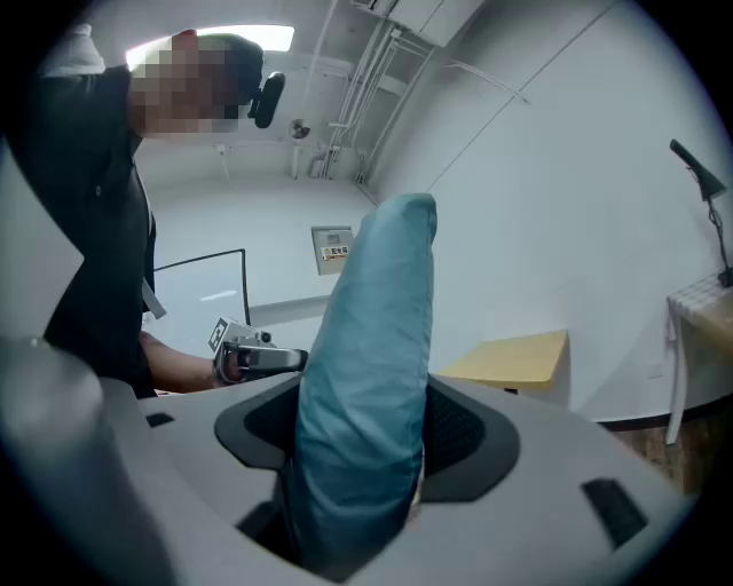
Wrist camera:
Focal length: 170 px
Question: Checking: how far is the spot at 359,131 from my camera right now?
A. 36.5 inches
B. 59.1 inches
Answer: B. 59.1 inches

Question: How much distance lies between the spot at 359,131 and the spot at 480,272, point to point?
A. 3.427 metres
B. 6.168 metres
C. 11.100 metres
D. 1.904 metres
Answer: D. 1.904 metres

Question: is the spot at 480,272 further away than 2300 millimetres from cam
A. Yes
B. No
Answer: B. No

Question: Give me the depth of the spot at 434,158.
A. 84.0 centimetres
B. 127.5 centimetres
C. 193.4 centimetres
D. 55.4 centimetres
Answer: B. 127.5 centimetres

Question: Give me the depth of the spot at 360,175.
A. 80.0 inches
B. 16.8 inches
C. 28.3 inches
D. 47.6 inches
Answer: A. 80.0 inches

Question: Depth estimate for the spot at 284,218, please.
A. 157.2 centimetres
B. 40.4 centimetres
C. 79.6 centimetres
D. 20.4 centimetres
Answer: A. 157.2 centimetres

